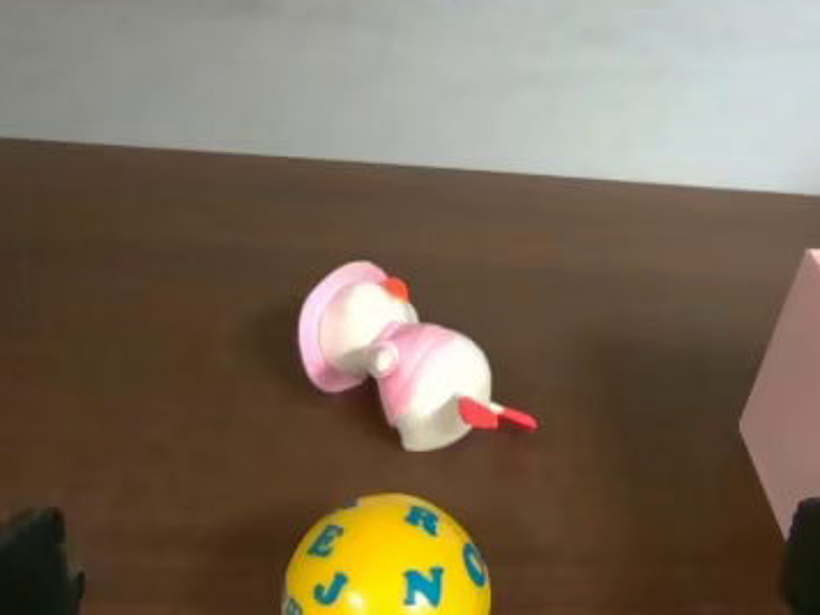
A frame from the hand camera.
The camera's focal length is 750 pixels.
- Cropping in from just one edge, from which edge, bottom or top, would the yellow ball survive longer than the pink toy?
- Top
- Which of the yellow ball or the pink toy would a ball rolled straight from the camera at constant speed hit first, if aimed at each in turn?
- The yellow ball
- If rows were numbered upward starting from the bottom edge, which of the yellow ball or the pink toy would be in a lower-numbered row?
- The yellow ball
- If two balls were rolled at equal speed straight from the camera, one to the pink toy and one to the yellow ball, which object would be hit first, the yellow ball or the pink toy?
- The yellow ball
